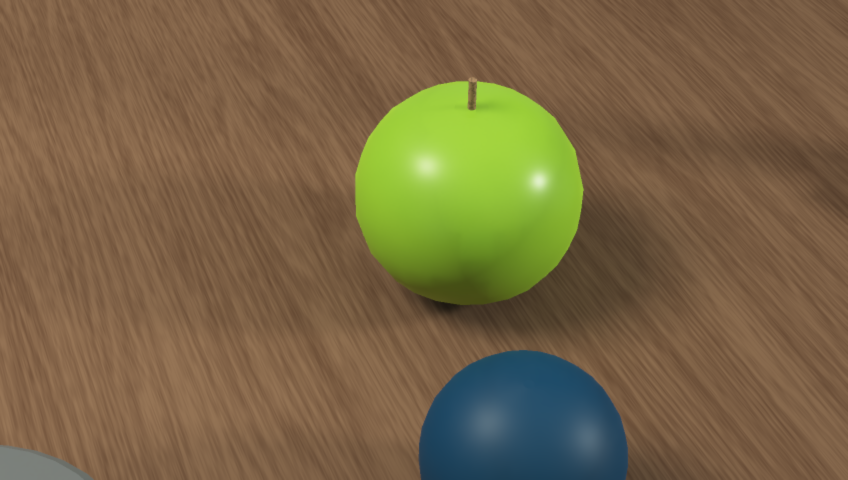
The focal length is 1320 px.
- how far is the point at (484, 75) from the point at (589, 199) in real life
Give it in millimetres. A rough figure will do. Reply in plain English.
- The actual distance between the point at (589, 199) and the point at (484, 75) is close to 84 mm.
- how far is the point at (425, 436) from the point at (60, 289) in real life
Give it in millimetres. A rough figure will do. Reply in plain English.
- The actual distance between the point at (60, 289) and the point at (425, 436) is close to 154 mm.
- how far is the point at (107, 100) from the point at (19, 87) in real life
Give it in millimetres. A rough figure will do. Reply in plain English.
- The actual distance between the point at (19, 87) and the point at (107, 100) is close to 37 mm.
- What's the z-distance of the point at (484, 75) from the camera in millimetres? A rough figure will do. Reply in plain English.
- The camera is separated from the point at (484, 75) by 523 mm.
- distance from camera to the point at (19, 87) in millimetres? A rough figure will do. Reply in plain English.
- The camera is separated from the point at (19, 87) by 514 mm.
- camera distance: the point at (493, 235) less than the point at (589, 199)? Answer yes or no.
- yes
